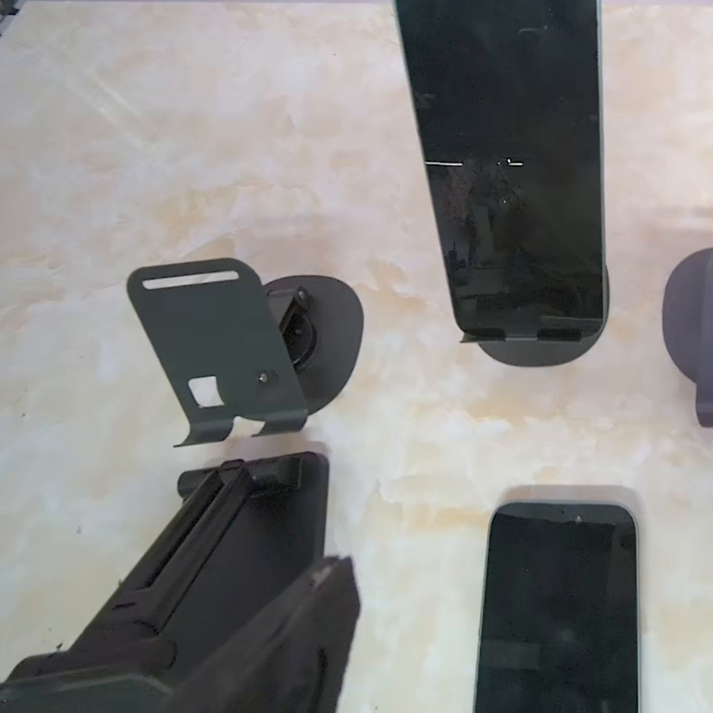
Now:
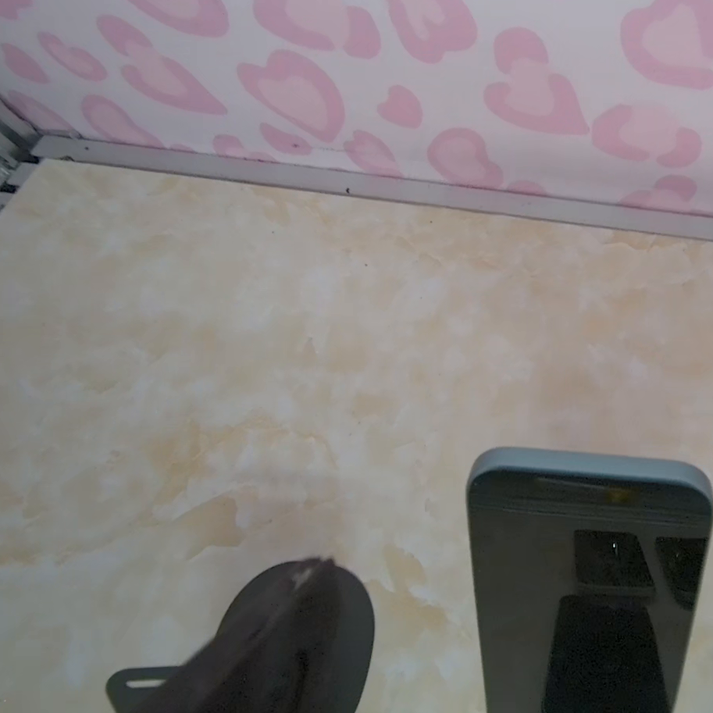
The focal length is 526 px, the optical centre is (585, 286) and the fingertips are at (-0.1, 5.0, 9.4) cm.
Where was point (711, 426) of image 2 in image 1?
[657, 145]
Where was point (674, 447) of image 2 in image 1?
[623, 164]
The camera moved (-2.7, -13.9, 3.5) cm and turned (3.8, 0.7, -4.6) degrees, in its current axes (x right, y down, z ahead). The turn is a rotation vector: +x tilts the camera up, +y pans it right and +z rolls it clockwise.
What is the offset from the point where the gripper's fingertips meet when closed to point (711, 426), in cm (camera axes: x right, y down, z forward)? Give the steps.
In image 1: (657, 145)
Lens distortion: small, but non-square pixels can throw off triangulation
Depth ~ 31.8 cm
Right of the camera ~ 7.6 cm
Down from the camera ~ 7.9 cm
From the fingertips = (right, down, depth) - fingertips = (7.6, 7.9, 31.8) - (-0.1, 5.0, 9.4) = (7.7, 2.9, 22.4) cm
Between the fingers? no
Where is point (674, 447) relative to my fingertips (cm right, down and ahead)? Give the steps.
In image 1: (623, 164)
Lens distortion: small, but non-square pixels can throw off triangulation
Depth ~ 31.2 cm
Right of the camera ~ 5.2 cm
Down from the camera ~ 8.9 cm
From the fingertips = (right, down, depth) - fingertips = (5.2, 8.9, 31.2) - (-0.1, 5.0, 9.4) = (5.3, 3.9, 21.8) cm
Between the fingers? no
